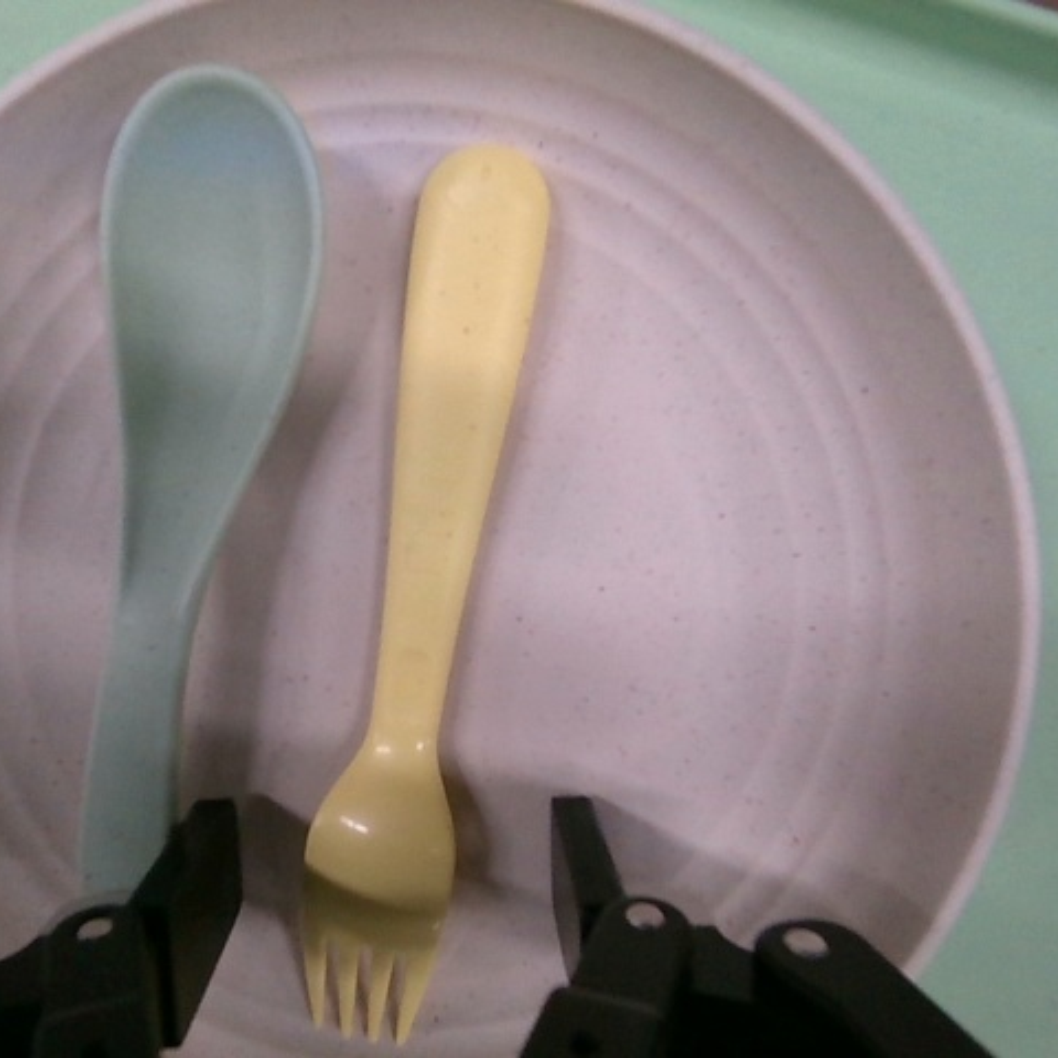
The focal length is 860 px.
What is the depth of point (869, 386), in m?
0.139
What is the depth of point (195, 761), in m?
0.158
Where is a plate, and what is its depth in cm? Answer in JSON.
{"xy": [750, 622], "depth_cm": 15.3}
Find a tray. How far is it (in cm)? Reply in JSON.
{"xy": [1001, 111], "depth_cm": 14.5}
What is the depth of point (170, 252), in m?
0.134
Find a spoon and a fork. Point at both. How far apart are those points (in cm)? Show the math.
Spoon: at (212, 197), depth ≈ 13.3 cm
Fork: at (380, 858), depth ≈ 14.6 cm
Offset across the image ≈ 11.1 cm
Depth offset = 14.6 - 13.3 = 1.3 cm
Straight-line distance = √(offset across the image² + depth offset²) = √(11.1² + 1.3²) = 11.2 cm
